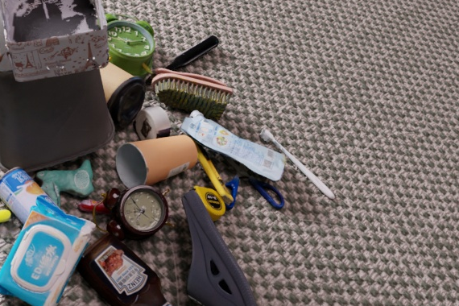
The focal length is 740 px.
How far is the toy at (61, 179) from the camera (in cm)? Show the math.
Opposite edges: (41, 187), (92, 173)
Real span across the line of sight ≈ 8.2 cm
Apparent span = sqrt((92 - 41)^2 + (187 - 173)^2) = 53 px
Depth = focal length * real span / apparent span = 740 * 8.2 / 53 = 114.5 cm
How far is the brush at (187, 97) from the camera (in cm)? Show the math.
Opposite edges: (151, 81), (228, 103)
Real span across the line of sight ≈ 14.4 cm
Apparent span = sqrt((228 - 151)^2 + (103 - 81)^2) = 80 px
Depth = focal length * real span / apparent span = 740 * 14.4 / 80 = 133.2 cm
